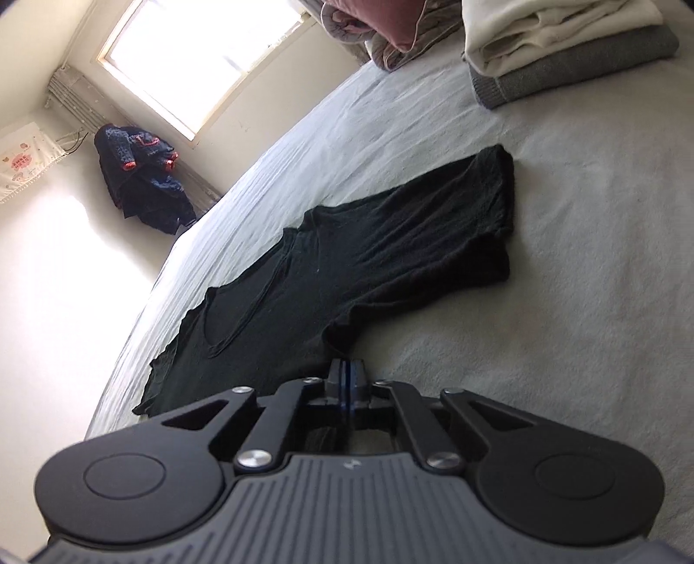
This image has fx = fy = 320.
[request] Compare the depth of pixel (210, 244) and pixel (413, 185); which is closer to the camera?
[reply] pixel (413, 185)
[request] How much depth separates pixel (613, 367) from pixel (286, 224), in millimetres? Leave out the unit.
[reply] 332
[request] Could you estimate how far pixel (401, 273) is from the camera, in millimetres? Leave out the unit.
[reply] 180
